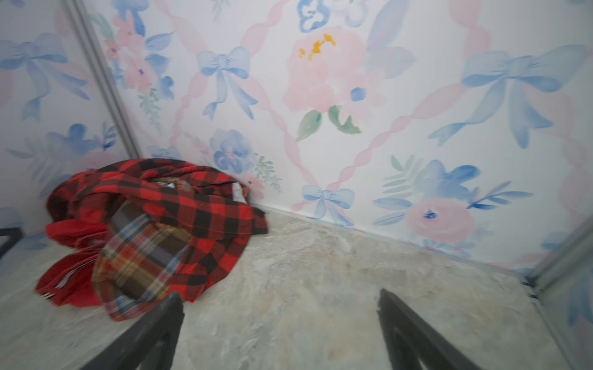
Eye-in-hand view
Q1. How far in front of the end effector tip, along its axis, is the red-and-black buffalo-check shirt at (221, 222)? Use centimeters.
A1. 35.2 cm

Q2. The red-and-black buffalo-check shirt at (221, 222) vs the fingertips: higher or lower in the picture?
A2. higher

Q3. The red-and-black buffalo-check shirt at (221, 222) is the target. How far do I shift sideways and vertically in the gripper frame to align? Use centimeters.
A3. left by 14.4 cm, then down by 21.8 cm

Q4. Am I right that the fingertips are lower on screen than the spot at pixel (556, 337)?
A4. no

